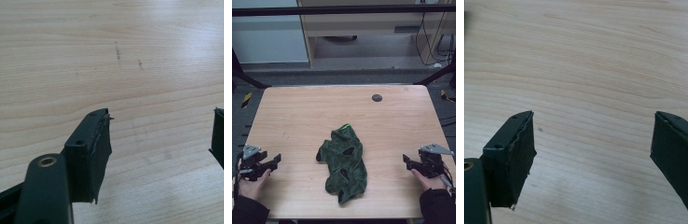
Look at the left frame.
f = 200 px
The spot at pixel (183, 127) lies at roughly 16.5 cm from the camera.
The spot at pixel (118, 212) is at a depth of 13.2 cm.
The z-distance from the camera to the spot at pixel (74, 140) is 7.6 cm.
